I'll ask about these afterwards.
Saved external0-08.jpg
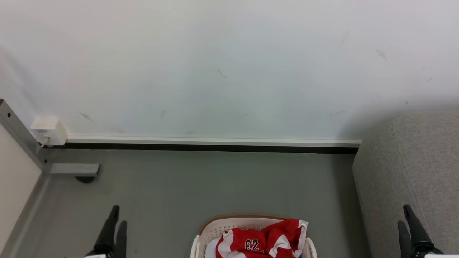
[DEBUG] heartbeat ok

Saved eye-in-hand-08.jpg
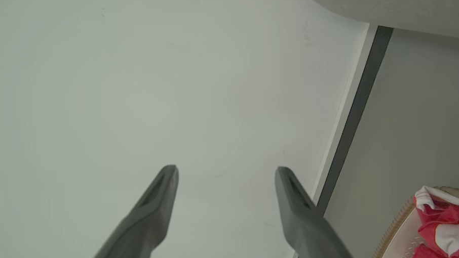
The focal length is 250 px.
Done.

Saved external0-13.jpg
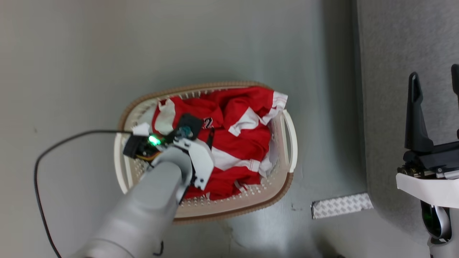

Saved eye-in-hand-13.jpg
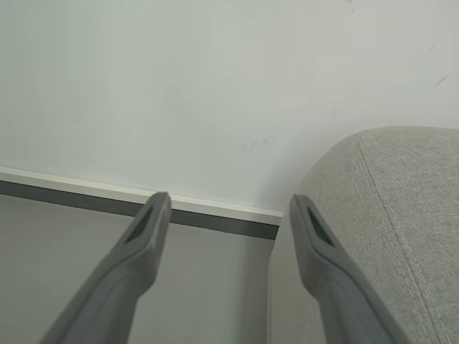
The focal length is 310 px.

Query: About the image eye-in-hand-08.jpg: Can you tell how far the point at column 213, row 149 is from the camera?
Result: 0.637 m from the camera.
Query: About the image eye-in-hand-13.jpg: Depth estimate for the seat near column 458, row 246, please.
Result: The camera is 0.169 m from the seat near column 458, row 246.
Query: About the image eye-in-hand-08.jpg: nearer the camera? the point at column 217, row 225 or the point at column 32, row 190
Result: The point at column 32, row 190 is the nearer one.
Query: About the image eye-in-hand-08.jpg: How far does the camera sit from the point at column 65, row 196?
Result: About 0.620 m.
